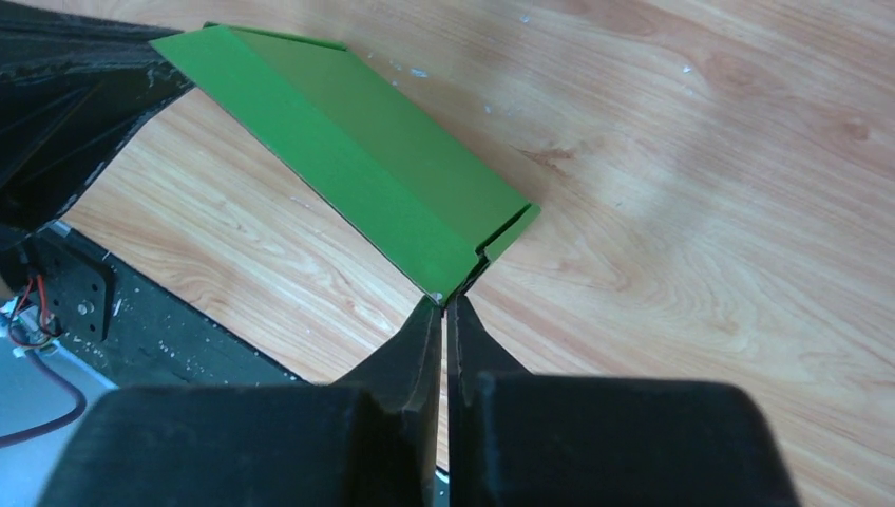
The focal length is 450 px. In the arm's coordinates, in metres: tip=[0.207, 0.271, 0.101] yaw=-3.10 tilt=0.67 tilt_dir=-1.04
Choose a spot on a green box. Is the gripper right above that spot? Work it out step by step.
Green box: pixel (415, 190)
Spot straight below the gripper: (493, 238)
Offset right in the image: about -0.005 m
Offset up in the image: about 0.036 m
Image right, in the arm's axes = (cos(yaw), sin(yaw)) = (cos(-3.10), sin(-3.10)) = (-0.999, -0.042)
Image up, in the arm's axes = (-sin(yaw), cos(yaw)) = (0.042, -0.999)
Move = offset right * image right + offset up * image up = -0.005 * (-0.999, -0.042) + 0.036 * (0.042, -0.999) = (0.007, -0.036) m
New position = tip + move = (0.207, 0.271) + (0.007, -0.036) = (0.214, 0.235) m
Length of the move = sqrt(0.007^2 + (-0.036)^2) = 0.037 m
Lined up (within 0.02 m)? 0.037 >= 0.02, so no
